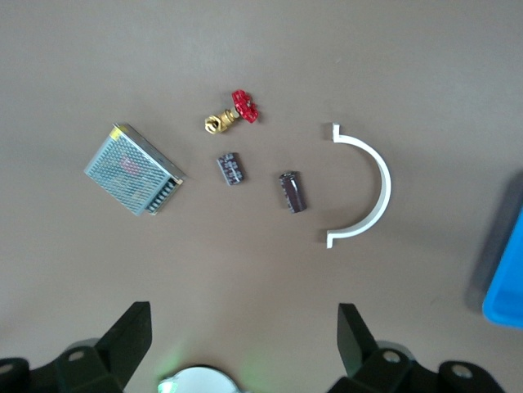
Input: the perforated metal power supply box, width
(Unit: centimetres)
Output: 12.9 cm
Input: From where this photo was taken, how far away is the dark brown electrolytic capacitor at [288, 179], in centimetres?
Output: 49.5 cm
